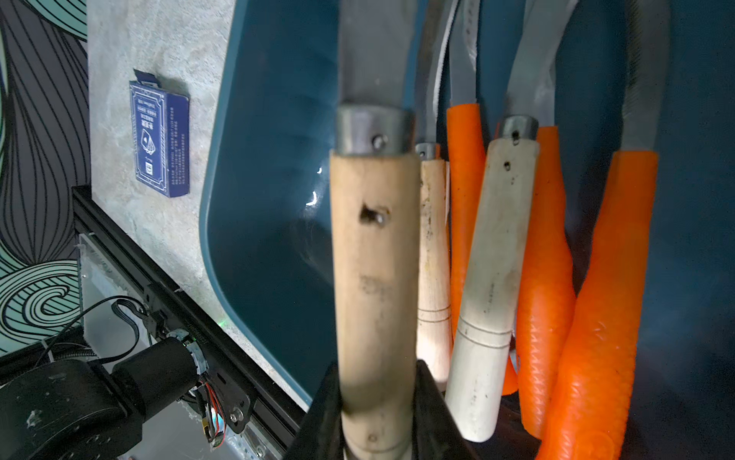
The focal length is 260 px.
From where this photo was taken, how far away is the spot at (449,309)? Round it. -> 15 centimetres
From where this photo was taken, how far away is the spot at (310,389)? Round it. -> 14 centimetres
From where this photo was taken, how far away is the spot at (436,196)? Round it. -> 14 centimetres
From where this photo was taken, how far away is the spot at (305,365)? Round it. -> 15 centimetres
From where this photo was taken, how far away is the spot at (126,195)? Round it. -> 32 centimetres
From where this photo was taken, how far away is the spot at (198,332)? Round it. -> 30 centimetres
